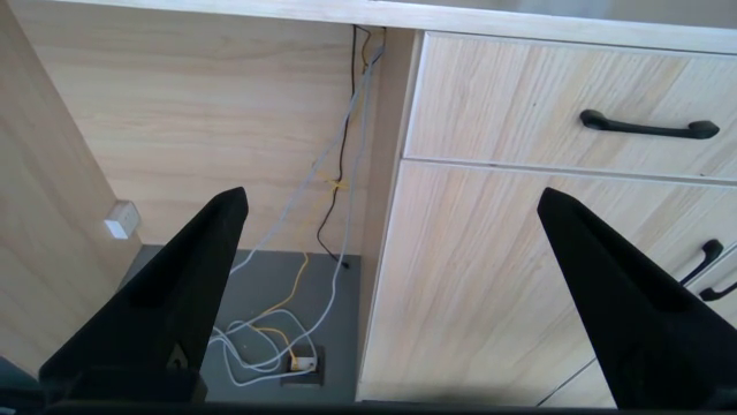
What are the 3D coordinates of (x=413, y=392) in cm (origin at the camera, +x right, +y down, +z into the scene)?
(9.7, 34.6, 82.1)

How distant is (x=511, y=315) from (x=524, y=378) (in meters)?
0.238

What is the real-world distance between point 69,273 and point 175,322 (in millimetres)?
1099

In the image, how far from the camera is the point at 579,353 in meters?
0.654

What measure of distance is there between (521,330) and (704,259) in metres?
0.248

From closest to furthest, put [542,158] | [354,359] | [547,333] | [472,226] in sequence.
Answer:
[542,158] → [472,226] → [547,333] → [354,359]

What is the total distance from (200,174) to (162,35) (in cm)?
35.3

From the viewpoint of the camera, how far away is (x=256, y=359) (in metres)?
1.027

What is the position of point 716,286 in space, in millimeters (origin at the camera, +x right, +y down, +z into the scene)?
(447, 76, 508)

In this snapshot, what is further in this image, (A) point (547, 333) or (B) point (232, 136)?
(B) point (232, 136)

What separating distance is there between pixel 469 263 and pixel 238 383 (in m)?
0.758

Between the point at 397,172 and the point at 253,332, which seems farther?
the point at 253,332

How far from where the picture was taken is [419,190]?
407mm

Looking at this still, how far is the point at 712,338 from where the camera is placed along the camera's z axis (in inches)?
3.04

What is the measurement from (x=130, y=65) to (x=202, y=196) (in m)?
0.373

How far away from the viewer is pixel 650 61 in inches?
11.88

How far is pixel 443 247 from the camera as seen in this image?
47.4 cm

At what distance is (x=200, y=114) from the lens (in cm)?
89.4

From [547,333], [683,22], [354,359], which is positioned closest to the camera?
[683,22]

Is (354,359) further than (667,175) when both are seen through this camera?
Yes

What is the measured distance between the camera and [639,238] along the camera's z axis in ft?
1.470

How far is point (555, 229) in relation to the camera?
124 mm

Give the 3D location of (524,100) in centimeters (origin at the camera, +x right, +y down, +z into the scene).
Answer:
(13.2, -10.5, 32.9)
